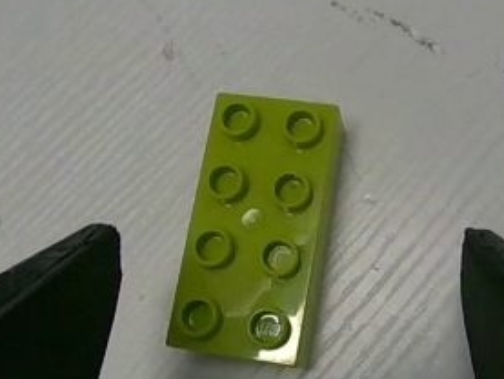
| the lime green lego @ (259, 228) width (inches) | 1.3 |
